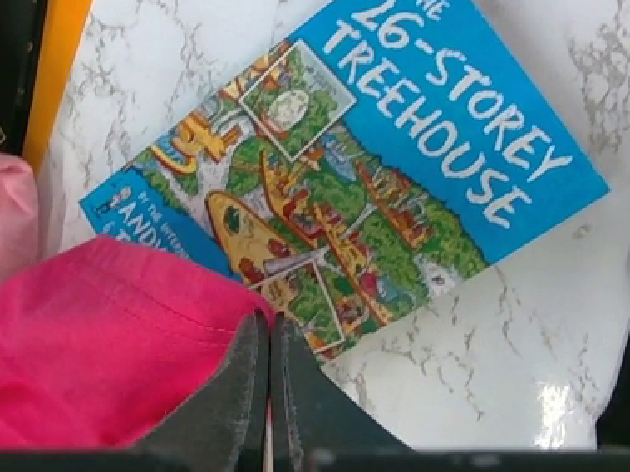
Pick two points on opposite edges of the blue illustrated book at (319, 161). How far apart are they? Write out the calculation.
Physical size ≈ 12.7 cm
Endpoints: (248, 69), (426, 301)
Size in pixels = √((426 − 248)² + (301 − 69)²) = 292 px
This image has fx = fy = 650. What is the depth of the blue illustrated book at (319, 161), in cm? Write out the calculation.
Distance = focal length × physical size / size in pixels = 650 × 12.7 / 292 = 28.3 cm
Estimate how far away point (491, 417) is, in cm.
28.3
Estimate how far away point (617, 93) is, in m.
0.26
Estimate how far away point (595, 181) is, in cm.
23.8
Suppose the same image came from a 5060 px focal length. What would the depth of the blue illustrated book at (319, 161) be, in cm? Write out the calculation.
Distance = focal length × physical size / size in pixels = 5060 × 12.7 / 292 = 220.1 cm
